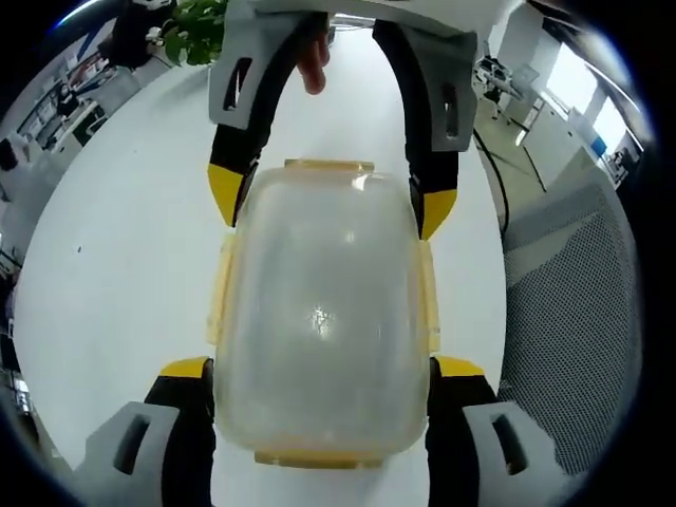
From the lens, the spot at pixel x=383, y=70 is about 401mm away.
Measured from the camera, the closer of the spot at pixel x=298, y=119 and the spot at pixel x=206, y=342 is the spot at pixel x=206, y=342.
Seen from the camera, the spot at pixel x=205, y=305 lies at a depth of 169mm.
Relative to the camera, the spot at pixel x=474, y=337 sits at a depth of 166mm.
The estimated depth of the spot at pixel x=375, y=70 from the camera is 396mm.
The real-world distance between the spot at pixel x=474, y=337 and the spot at pixel x=206, y=342 is approximately 237mm.
The distance between the lens and the spot at pixel x=504, y=130 is 1791mm.
